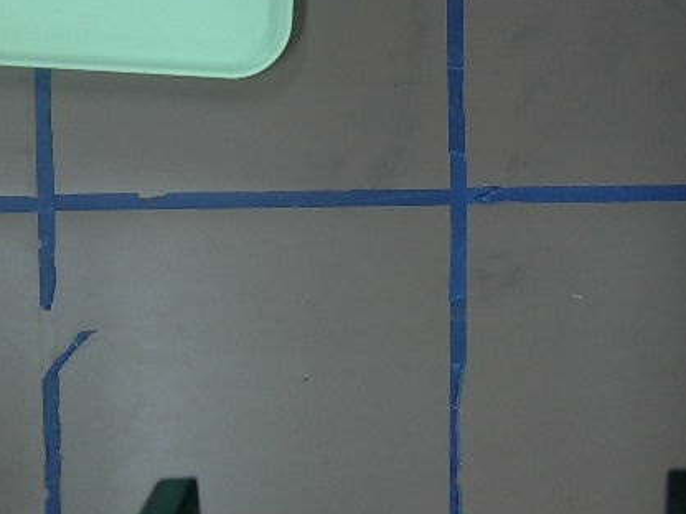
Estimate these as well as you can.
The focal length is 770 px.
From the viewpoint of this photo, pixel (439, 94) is 45 cm away.
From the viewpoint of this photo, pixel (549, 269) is 46 cm away.
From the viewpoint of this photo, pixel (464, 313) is 46 cm away.
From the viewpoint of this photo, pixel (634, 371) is 46 cm away.
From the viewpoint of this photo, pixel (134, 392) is 47 cm away.
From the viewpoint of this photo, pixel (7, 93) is 45 cm away.
